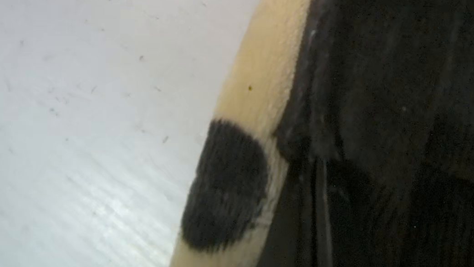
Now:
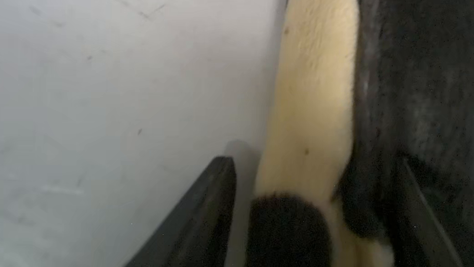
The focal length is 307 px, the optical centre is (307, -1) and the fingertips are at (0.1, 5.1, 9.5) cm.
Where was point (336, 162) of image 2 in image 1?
[280, 102]
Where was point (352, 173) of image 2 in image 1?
[288, 116]
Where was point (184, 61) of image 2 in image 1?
[183, 4]
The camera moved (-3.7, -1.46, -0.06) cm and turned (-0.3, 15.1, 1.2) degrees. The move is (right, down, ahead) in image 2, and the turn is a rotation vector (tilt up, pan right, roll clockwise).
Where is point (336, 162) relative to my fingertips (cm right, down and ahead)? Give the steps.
Same point in image 1: (280, 102)
Lens distortion: small
With the camera's turn undone = (280, 102) rotated by (0.3, -15.1, -1.2) degrees = (197, 108)
Shift in x = 197 - 336 = -139 px
Pixels from centre = 197 - 307 = -110 px
Depth = (focal length * move right - pixels from centre * move ahead) / shift = (307 * (-3.7) - (-110) * (-0.06)) / (-139) = (-1135.9 - 6.6) / (-139) = -1142.5 / (-139) = 8.2 cm
Right of the camera: about 0.8 cm
Down from the camera: about 4.1 cm
From the fingertips = (right, down, depth) - fingertips = (0.8, 4.1, 8.2) - (0.1, 5.1, 9.5) = (0.7, -1.0, -1.3) cm
Between the fingers? maybe
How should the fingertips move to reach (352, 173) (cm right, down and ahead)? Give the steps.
Same point in image 1: (288, 116)
Lens distortion: small
With the camera's turn undone = (288, 116) rotated by (0.3, -15.1, -1.2) degrees = (206, 121)
Shift in x = 206 - 352 = -146 px
Pixels from centre = 206 - 307 = -101 px
Depth = (focal length * move right - pixels from centre * move ahead) / shift = (307 * (-3.7) - (-101) * (-0.06)) / (-146) = (-1135.9 - 6.06) / (-146) = -1141.96 / (-146) = 7.8 cm
Right of the camera: about 1.1 cm
Down from the camera: about 4.2 cm
From the fingertips = (right, down, depth) - fingertips = (1.1, 4.2, 7.8) - (0.1, 5.1, 9.5) = (1.0, -0.9, -1.7) cm
Between the fingers? maybe
